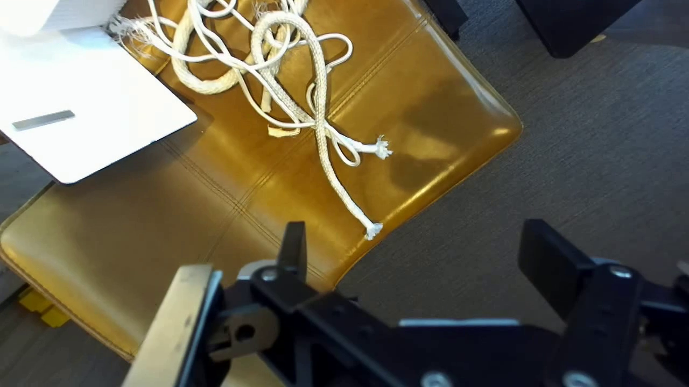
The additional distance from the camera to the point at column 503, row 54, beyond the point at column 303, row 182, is 25.9 in.
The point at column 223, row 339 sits 4.1 in from the camera.
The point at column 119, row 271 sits 16.6 in from the camera.
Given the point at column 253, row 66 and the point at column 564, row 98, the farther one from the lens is the point at column 564, row 98.
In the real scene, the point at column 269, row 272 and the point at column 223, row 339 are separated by 0.9 in, point to point.
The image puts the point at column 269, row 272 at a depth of 4.6 in.
